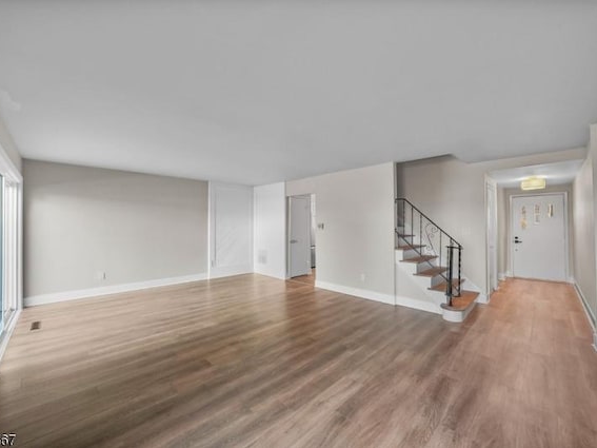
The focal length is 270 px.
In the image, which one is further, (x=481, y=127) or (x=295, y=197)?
(x=295, y=197)

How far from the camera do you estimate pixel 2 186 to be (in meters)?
3.58

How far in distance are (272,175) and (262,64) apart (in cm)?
406

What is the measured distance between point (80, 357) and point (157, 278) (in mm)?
3210

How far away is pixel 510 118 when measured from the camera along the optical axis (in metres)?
2.73

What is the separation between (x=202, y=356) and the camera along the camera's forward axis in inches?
107

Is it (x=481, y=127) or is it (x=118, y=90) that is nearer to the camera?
(x=118, y=90)

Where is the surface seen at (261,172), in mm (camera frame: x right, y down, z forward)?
(-771, -1070, 5531)

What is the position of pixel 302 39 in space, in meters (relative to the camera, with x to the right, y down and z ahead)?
(0.02, -1.09, 1.58)

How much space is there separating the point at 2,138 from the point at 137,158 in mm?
1618

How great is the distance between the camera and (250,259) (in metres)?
7.44

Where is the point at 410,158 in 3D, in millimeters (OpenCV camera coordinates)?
(1805, -1059, 4352)

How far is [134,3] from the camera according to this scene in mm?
1313

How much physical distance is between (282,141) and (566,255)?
7.04 meters

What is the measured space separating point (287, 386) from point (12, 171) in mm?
4250

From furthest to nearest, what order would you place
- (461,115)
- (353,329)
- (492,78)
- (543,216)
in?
(543,216) > (353,329) > (461,115) > (492,78)

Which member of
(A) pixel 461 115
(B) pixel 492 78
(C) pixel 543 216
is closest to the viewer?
(B) pixel 492 78

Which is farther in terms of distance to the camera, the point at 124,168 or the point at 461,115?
the point at 124,168

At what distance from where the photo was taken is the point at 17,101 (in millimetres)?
2376

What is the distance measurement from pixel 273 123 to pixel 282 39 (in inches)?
52.1

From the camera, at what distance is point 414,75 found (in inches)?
77.5

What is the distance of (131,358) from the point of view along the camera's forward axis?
267cm

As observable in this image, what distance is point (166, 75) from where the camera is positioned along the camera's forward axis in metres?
1.95
